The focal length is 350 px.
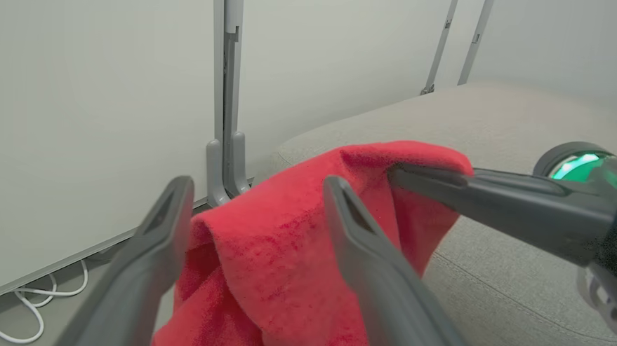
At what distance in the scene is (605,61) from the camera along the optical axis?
1.14 meters

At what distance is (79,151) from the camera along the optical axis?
58.4cm

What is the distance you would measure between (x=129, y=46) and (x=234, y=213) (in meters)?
0.59

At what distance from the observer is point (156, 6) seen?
58.4cm

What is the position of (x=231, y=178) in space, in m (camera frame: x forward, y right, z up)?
(0.928, -0.211, -0.017)

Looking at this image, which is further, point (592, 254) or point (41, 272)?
point (41, 272)

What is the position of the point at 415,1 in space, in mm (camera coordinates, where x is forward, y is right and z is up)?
(1209, 370, 596)

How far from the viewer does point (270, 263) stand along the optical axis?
123 millimetres

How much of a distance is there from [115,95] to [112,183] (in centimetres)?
18.5

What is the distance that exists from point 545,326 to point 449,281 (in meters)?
0.10

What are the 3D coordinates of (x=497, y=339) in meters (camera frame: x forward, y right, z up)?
(0.380, 0.197, -0.175)

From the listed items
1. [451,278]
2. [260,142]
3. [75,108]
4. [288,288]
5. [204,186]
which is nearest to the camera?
[288,288]

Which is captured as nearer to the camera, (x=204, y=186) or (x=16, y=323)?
(x=16, y=323)

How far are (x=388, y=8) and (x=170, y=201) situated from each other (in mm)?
1190

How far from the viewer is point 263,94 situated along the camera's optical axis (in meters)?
0.89

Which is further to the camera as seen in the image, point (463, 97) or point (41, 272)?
point (463, 97)

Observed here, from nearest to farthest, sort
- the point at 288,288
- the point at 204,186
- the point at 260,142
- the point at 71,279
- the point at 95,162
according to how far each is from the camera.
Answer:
the point at 288,288 < the point at 95,162 < the point at 71,279 < the point at 204,186 < the point at 260,142

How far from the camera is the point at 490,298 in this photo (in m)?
0.39

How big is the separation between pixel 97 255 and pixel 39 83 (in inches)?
17.12

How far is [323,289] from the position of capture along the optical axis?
0.14 m

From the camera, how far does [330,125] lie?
2.326ft

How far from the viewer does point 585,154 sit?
0.19 m

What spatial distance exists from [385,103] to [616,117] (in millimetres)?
680
